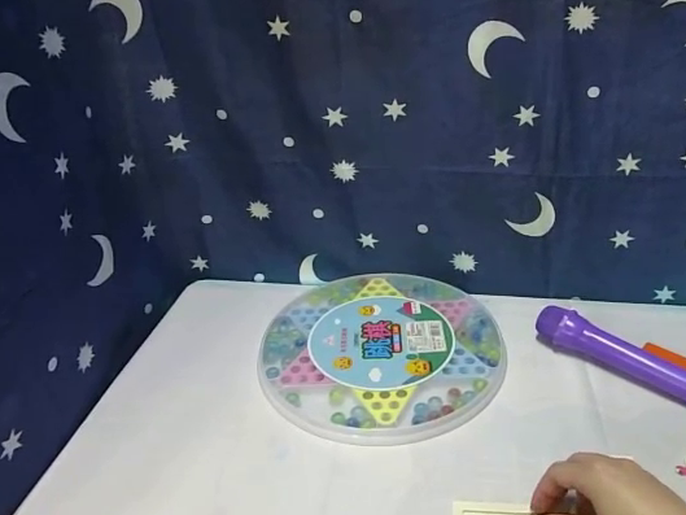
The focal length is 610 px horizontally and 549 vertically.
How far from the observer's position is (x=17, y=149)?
0.54m

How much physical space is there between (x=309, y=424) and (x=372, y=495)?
104 millimetres

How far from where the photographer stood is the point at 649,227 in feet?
2.37

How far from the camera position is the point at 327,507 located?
0.56 metres

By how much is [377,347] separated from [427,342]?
2.31 inches

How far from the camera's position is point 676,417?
606mm

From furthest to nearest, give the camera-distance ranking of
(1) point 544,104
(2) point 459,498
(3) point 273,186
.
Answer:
(3) point 273,186, (1) point 544,104, (2) point 459,498

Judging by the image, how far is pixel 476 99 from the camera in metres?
0.67

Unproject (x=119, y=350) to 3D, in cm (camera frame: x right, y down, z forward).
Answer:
(-26.6, 12.1, 76.2)

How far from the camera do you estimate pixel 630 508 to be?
1.407 feet

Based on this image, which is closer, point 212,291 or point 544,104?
point 544,104

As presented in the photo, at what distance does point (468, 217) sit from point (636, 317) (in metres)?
0.24

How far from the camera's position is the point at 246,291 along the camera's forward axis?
85.3 centimetres

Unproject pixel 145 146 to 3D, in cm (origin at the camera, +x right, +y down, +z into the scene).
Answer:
(-24.7, -15.6, 77.0)

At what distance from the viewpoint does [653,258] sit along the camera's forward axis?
0.74 meters

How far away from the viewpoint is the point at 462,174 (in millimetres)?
723

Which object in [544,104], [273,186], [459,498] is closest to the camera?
[459,498]

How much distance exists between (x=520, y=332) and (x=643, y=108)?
321mm

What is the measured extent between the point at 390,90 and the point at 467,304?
31.2 centimetres

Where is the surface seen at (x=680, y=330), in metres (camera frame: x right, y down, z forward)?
(0.400, 0.096, 0.704)

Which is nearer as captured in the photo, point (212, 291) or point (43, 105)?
point (43, 105)

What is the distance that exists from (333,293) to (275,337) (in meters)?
0.11

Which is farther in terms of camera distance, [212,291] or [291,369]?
[212,291]
